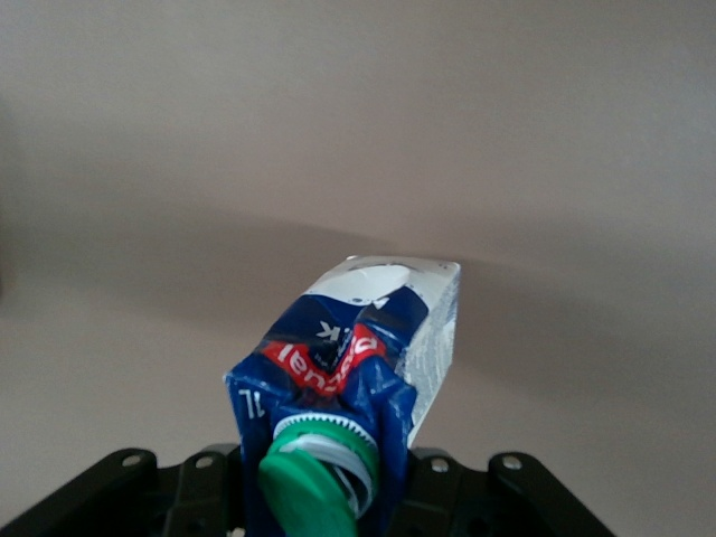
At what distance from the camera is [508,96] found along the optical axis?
316 millimetres

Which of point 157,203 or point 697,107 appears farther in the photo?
point 157,203

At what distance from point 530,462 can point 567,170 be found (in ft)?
0.909

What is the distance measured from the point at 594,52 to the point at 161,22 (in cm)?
31.8

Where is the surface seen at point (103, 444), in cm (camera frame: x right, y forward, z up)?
(-28.1, 46.8, -19.0)

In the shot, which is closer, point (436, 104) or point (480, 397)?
point (436, 104)

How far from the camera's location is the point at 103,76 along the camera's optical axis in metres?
0.343

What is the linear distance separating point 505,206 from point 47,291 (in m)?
0.427

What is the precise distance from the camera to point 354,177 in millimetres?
347

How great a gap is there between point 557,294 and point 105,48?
41.3 cm

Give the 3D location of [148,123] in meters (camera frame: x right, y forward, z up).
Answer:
(-0.174, 0.351, 0.120)

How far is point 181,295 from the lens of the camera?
398mm

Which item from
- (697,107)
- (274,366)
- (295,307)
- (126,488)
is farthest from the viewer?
(697,107)

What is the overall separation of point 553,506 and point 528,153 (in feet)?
0.938

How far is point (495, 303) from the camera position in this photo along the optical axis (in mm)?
367

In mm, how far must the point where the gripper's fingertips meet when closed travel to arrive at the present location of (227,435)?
327

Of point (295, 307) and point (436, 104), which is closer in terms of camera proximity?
point (295, 307)

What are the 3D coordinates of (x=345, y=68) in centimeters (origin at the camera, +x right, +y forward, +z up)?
(-1.2, 32.2, 15.1)

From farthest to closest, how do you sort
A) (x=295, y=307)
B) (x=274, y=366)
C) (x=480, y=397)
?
(x=480, y=397) > (x=295, y=307) > (x=274, y=366)

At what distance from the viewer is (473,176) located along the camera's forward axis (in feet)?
1.104

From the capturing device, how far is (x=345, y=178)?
0.348 m

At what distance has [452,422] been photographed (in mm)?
410

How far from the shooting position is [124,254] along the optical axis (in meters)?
0.391

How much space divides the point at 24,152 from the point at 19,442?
326 mm

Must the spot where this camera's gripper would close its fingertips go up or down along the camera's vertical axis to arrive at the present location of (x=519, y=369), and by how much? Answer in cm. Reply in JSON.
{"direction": "down", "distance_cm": 2.9}

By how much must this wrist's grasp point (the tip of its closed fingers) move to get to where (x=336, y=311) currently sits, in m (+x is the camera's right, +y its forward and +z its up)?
(0.001, 0.017, 0.043)

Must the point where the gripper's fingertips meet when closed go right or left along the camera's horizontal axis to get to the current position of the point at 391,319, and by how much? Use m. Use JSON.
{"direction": "right", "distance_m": 0.022}
